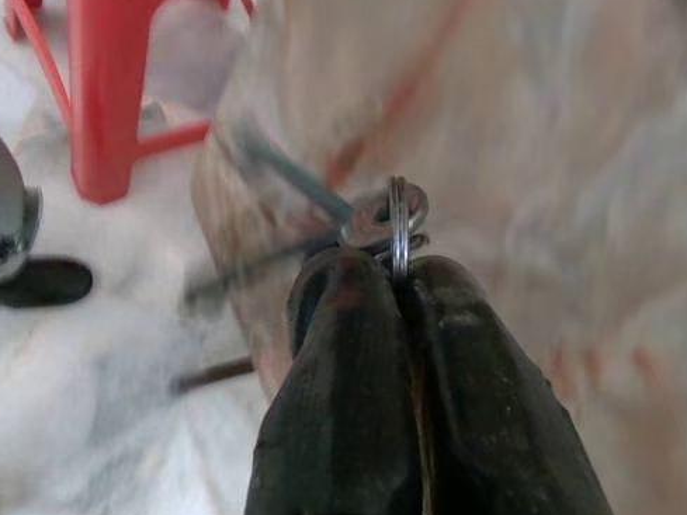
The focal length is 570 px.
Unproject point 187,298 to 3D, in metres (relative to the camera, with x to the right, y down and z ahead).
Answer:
(-0.233, 0.059, 0.857)

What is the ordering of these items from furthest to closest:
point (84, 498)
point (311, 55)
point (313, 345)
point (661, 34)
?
point (84, 498) → point (311, 55) → point (661, 34) → point (313, 345)

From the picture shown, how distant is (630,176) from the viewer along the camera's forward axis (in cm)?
19.1

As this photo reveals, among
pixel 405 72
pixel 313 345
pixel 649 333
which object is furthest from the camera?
pixel 405 72

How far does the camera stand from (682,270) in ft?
0.603

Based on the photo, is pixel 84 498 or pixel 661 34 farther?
pixel 84 498

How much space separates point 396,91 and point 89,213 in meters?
0.693

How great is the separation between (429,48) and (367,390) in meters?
0.232

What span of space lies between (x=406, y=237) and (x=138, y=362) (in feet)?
2.589

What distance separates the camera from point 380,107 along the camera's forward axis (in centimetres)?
30.5

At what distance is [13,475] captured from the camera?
72.0 cm

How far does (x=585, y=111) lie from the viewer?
0.199 meters

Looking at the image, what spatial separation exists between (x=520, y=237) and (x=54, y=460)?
0.716 meters

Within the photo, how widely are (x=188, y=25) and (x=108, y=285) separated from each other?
1.605 ft

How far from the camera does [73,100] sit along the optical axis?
69.4 centimetres

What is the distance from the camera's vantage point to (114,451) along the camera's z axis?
76.7 centimetres

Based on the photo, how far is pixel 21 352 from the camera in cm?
76.4

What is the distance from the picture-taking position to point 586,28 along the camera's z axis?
0.190 m

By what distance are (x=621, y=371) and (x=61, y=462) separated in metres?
0.736

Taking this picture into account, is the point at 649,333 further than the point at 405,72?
No

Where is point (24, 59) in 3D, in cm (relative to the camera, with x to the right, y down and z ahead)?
(-49.5, -30.8, 89.6)

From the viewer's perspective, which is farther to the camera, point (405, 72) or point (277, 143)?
point (277, 143)

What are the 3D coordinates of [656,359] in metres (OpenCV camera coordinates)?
(0.115, 0.038, 0.201)
